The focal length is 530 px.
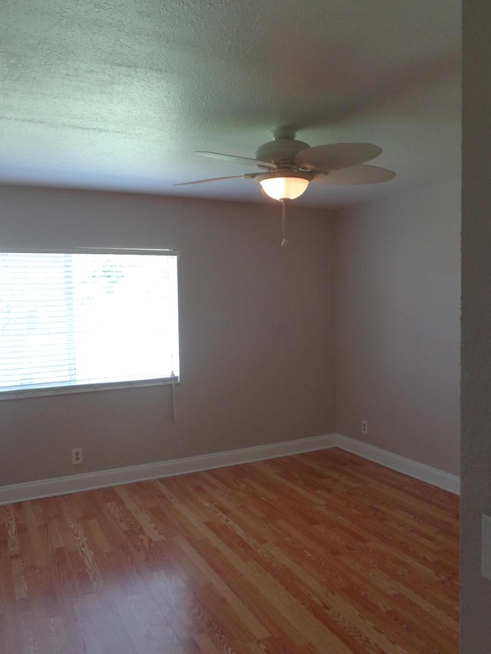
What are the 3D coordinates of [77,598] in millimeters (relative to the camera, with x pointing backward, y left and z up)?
(-2782, 881, -1423)

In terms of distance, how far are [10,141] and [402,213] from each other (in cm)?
316

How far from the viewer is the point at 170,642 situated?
2398 millimetres

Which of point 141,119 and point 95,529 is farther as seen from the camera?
point 95,529

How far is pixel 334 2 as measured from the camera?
1.57 metres

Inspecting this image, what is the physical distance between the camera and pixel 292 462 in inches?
198

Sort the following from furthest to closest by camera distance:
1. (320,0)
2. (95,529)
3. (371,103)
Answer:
(95,529) > (371,103) > (320,0)

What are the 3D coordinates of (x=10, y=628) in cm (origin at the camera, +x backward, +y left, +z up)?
(-253, 112, -144)

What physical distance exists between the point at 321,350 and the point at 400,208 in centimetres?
163

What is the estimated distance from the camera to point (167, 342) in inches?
184

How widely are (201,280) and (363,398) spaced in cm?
196

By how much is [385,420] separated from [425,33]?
12.2 ft

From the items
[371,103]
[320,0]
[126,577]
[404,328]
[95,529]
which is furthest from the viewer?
[404,328]

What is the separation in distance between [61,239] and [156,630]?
9.65 feet

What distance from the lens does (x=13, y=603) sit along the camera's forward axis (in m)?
2.74

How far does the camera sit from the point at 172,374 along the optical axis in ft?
15.4

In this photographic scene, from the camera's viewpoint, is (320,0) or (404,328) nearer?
(320,0)

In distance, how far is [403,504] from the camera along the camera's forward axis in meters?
3.94

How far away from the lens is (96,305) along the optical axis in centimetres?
437

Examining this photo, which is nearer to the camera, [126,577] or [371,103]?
[371,103]

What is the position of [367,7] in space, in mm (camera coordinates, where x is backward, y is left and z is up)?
(-1608, -375, 979)

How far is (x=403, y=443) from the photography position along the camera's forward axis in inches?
185

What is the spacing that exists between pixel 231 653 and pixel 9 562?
62.7 inches
